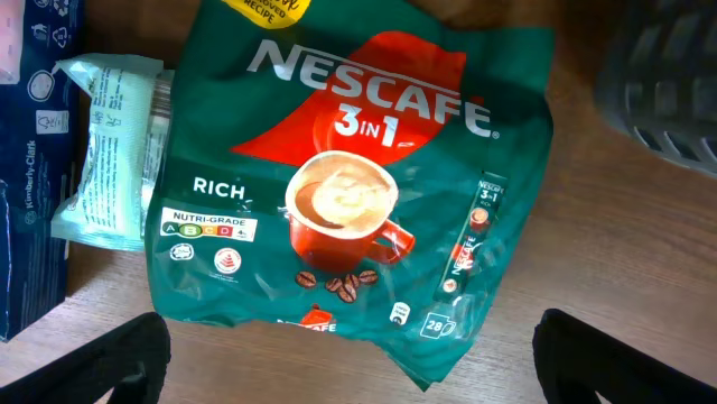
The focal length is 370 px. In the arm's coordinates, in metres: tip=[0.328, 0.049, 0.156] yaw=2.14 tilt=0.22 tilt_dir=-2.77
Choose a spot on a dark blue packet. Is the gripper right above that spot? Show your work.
Dark blue packet: at (40, 21)
Where the gripper would land: (349, 219)
Gap right in the image ~ -0.160 m
Gap up in the image ~ 0.101 m
Image right, in the arm's axes = (cos(yaw), sin(yaw)) = (cos(2.14), sin(2.14)) = (-0.539, 0.842)
Image up, in the arm's axes = (-sin(yaw), cos(yaw)) = (-0.842, -0.539)
Move = gap right * image right + gap up * image up = -0.160 * (-0.539, 0.842) + 0.101 * (-0.842, -0.539) = (0.001, -0.189) m
New position = tip + move = (0.328, 0.049) + (0.001, -0.189) = (0.329, -0.140) m
Distance to move = sqrt(0.001**2 + (-0.189)**2) = 0.189 m
Lined up (within 0.02 m)? 0.189 >= 0.02, so no
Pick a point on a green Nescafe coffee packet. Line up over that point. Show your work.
Green Nescafe coffee packet: at (362, 132)
Where the gripper would land: (349, 219)
Gap right in the image ~ 0.006 m
Gap up in the image ~ 0.047 m
Image right, in the arm's axes = (cos(yaw), sin(yaw)) = (cos(2.14), sin(2.14)) = (-0.539, 0.842)
Image up, in the arm's axes = (-sin(yaw), cos(yaw)) = (-0.842, -0.539)
Move = gap right * image right + gap up * image up = 0.006 * (-0.539, 0.842) + 0.047 * (-0.842, -0.539) = (-0.043, -0.020) m
New position = tip + move = (0.328, 0.049) + (-0.043, -0.020) = (0.285, 0.029) m
Distance to move = sqrt((-0.043)**2 + (-0.020)**2) = 0.047 m
Lined up before moving (within 0.02 m)? 0.047 >= 0.02, so no
